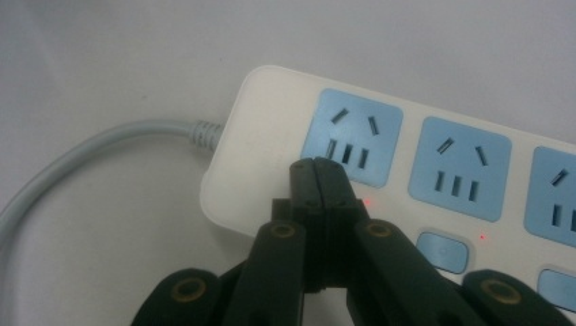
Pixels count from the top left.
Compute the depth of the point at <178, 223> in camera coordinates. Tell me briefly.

The point at <178, 223> sits about 139 mm away.

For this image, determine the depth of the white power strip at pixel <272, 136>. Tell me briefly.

I'd estimate 117 mm.

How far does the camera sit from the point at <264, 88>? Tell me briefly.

The depth is 122 mm.

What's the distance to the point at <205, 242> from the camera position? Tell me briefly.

About 137 mm.

